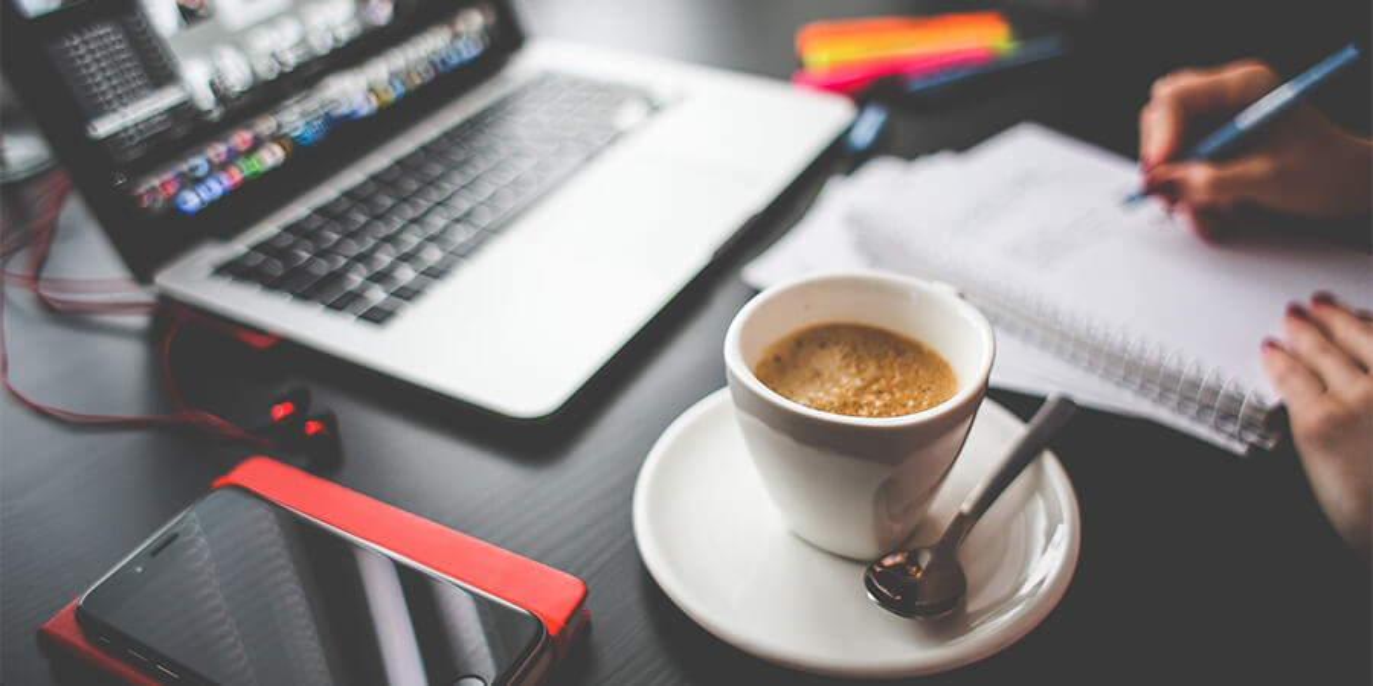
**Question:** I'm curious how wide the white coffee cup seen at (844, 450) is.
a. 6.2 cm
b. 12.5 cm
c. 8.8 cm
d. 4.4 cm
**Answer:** c.

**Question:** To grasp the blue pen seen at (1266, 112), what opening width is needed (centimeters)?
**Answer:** 1.1 cm.

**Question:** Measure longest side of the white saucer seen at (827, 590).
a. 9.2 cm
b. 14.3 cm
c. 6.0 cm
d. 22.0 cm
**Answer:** b.

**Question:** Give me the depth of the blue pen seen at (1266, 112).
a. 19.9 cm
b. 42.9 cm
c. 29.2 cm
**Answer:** b.

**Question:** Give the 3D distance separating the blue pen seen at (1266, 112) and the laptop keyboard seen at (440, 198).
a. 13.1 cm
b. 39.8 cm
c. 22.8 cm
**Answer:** b.

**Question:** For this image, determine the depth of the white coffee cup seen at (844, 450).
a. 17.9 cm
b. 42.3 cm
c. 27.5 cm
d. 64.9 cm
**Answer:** c.

